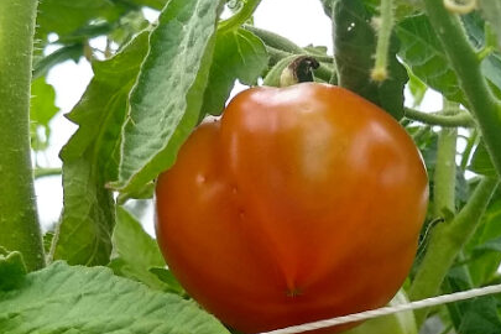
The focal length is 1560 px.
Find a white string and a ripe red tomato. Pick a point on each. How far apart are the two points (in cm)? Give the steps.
White string: at (319, 327), depth ≈ 40.1 cm
Ripe red tomato: at (293, 209), depth ≈ 39.3 cm
Difference in the image plane ≈ 3.1 cm
Depth difference = 40.1 - 39.3 = 0.8 cm
Straight-line distance = sqrt(difference in the image plane^2 + depth difference^2) = sqrt(3.1^2 + 0.8^2) = 3.2 cm
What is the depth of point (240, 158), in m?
0.402
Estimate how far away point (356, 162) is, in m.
0.396
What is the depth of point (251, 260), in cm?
39.9
